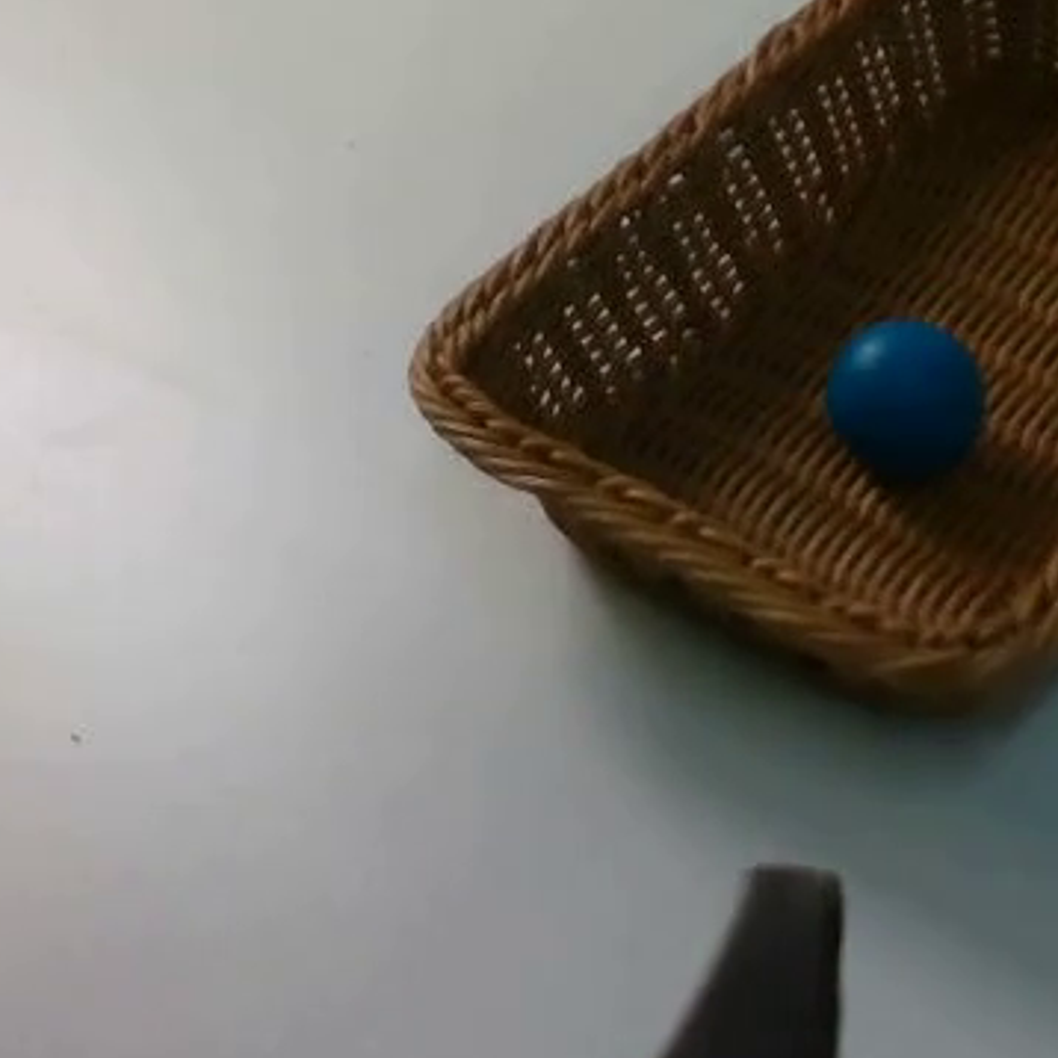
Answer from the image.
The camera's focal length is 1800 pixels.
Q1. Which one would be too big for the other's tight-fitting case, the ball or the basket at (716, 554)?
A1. the basket

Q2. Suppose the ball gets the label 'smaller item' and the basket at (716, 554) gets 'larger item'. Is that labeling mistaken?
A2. no

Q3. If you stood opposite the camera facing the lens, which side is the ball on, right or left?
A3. left

